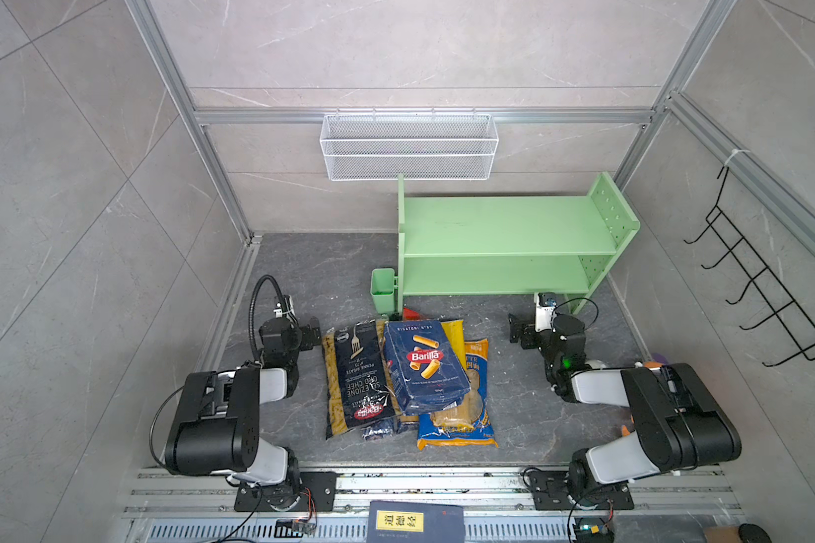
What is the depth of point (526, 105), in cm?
92.5
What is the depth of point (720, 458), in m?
0.446
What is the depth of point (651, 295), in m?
0.991
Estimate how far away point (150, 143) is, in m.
0.805
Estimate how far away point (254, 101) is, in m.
0.919
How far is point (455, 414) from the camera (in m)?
0.772
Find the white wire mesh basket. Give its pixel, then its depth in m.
(470, 153), 0.896 m
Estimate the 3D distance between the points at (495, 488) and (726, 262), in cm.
68.7
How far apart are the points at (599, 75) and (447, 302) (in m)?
0.690
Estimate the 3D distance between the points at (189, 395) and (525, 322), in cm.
68.3
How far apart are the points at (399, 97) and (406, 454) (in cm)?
84.7
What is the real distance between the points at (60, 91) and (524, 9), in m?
0.880
